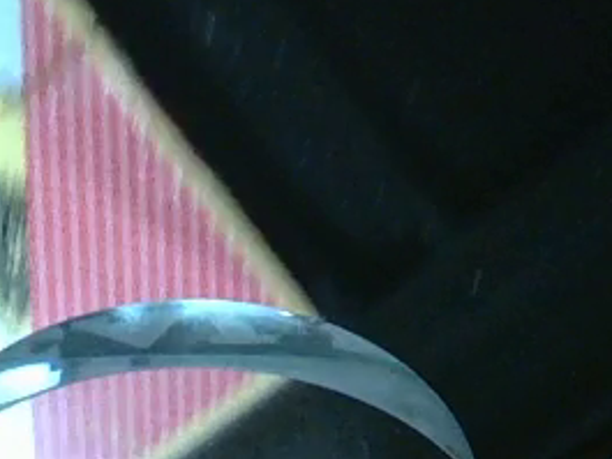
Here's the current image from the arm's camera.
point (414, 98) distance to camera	7.1 in
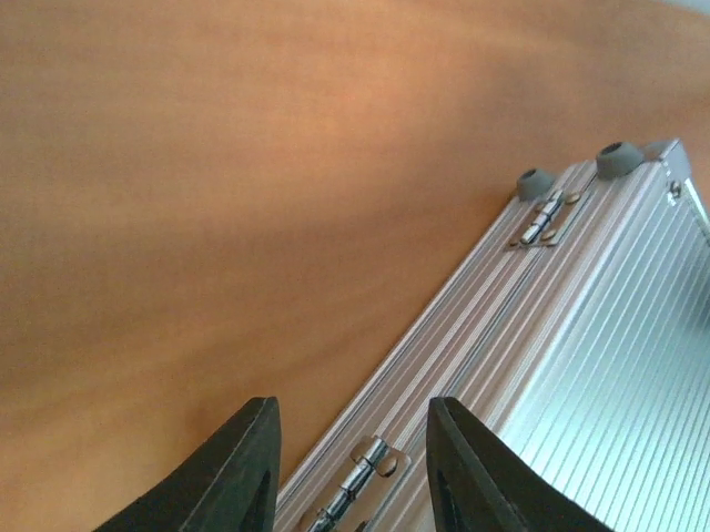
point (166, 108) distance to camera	4.7 in
